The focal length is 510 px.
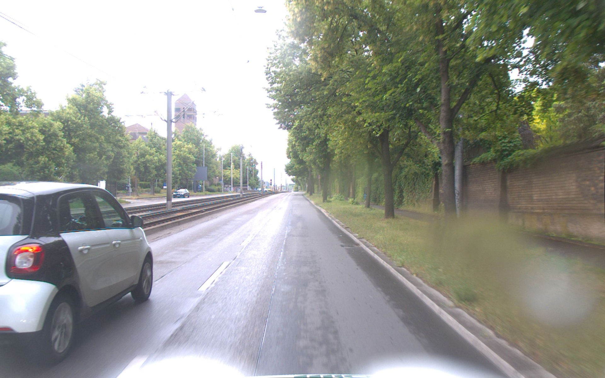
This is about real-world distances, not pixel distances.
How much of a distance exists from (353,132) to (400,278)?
63.9 ft

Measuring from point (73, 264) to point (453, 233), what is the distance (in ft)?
35.9

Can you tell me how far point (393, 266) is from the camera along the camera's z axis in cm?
959

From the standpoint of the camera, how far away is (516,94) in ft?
50.1

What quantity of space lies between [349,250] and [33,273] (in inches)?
356

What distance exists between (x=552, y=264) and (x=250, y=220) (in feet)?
51.0

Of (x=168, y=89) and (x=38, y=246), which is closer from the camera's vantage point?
(x=38, y=246)

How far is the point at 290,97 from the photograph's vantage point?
22.1m

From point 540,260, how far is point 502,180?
10046 millimetres

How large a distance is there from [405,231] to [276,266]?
21.4ft

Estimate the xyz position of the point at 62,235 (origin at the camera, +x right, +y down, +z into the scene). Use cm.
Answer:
(-219, 42, 455)

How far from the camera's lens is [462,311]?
596cm

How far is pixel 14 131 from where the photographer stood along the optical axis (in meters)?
32.4

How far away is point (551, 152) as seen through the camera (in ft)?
49.1

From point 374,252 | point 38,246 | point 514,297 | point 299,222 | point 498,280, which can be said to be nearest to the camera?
point 38,246

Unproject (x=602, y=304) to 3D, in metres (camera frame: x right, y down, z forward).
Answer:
(3.34, 1.28, 5.75)

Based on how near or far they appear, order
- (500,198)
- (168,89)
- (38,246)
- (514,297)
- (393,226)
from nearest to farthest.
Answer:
1. (38,246)
2. (514,297)
3. (393,226)
4. (500,198)
5. (168,89)

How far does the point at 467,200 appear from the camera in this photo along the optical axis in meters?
22.7

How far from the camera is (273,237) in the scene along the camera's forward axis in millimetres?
15222

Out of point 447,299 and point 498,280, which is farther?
point 498,280

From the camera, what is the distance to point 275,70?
23831 mm

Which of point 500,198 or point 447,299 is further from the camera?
point 500,198

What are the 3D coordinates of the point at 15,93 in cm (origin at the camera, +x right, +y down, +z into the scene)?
(-1988, -598, 3465)
